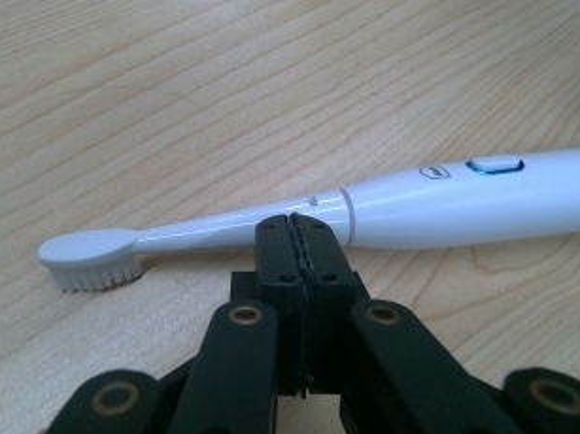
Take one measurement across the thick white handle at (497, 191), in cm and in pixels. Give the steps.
Real size ≈ 2.3 cm
Endpoints: (494, 158), (502, 240)
Size in pixels = sqrt((502 - 494)^2 + (240 - 158)^2) = 82 px
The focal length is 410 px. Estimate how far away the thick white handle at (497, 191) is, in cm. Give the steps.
Distance from the camera = focal length * real size / size in pixels = 410 * 2.3 / 82 = 11.5 cm
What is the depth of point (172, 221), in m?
0.124
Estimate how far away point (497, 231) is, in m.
0.111
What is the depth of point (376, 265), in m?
0.123
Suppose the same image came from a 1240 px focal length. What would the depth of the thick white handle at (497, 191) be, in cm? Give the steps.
Distance from the camera = focal length * real size / size in pixels = 1240 * 2.3 / 82 = 34.8 cm
